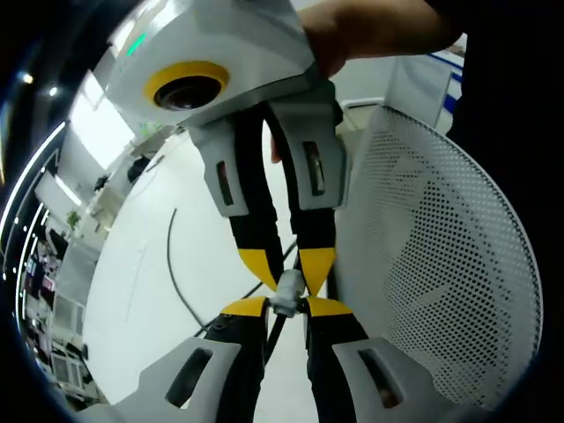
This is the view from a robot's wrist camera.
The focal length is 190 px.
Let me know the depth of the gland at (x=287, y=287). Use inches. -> about 4.4in
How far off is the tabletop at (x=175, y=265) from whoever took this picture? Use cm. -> about 40.4cm
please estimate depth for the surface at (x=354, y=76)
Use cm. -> about 150.7cm
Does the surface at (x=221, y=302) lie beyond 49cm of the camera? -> no
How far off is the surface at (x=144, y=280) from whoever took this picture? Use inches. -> about 16.2in
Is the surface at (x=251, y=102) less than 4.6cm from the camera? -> no
